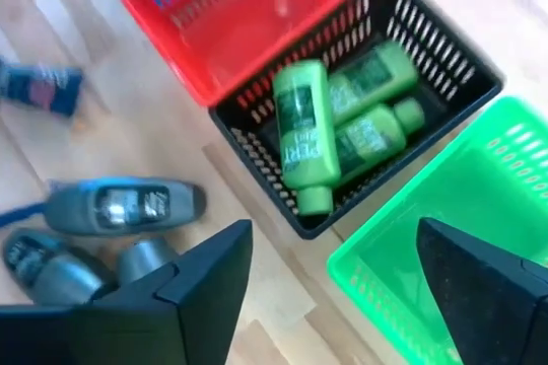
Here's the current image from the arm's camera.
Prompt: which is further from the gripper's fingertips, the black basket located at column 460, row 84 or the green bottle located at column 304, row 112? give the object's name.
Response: black basket

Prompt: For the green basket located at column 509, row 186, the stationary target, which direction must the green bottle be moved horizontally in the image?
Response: right

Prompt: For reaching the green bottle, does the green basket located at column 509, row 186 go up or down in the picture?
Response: up

